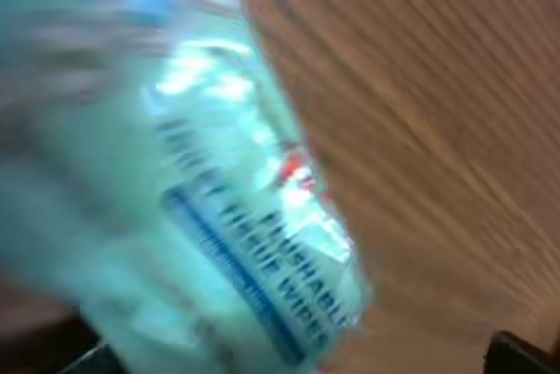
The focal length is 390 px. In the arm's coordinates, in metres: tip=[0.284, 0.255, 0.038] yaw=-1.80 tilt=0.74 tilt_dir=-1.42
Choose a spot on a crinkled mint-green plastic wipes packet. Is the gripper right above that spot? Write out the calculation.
Crinkled mint-green plastic wipes packet: at (127, 185)
Spot straight below the gripper: (218, 300)
Error right in the image ≈ -0.029 m
Error up in the image ≈ 0.040 m
Image right, in the arm's axes = (cos(yaw), sin(yaw)) = (cos(-1.80), sin(-1.80)) = (-0.227, -0.974)
Image up, in the arm's axes = (-sin(yaw), cos(yaw)) = (0.974, -0.227)
Move = error right × image right + error up × image up = -0.029 × (-0.227, -0.974) + 0.040 × (0.974, -0.227) = (0.046, 0.019) m
New position = tip + move = (0.284, 0.255) + (0.046, 0.019) = (0.330, 0.274) m
Length of the move = √(0.046² + 0.019²) = 0.050 m
Lined up (within 0.02 m)? 0.050 ≥ 0.02, so no
